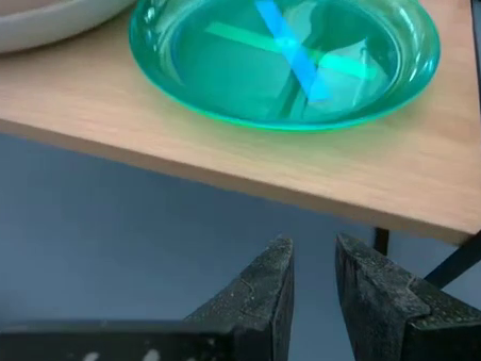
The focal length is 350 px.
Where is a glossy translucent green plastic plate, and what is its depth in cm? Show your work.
Position in the image: (280, 64)
Edge pixels: (139, 65), (436, 65)
Apparent span = 436 - 139 = 297 px
True span ~ 13.7 cm
Depth = focal length * true span / apparent span = 350 * 13.7 / 297 = 16.1 cm
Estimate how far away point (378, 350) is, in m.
0.071
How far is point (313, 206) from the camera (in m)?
0.139
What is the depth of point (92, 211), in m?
0.287
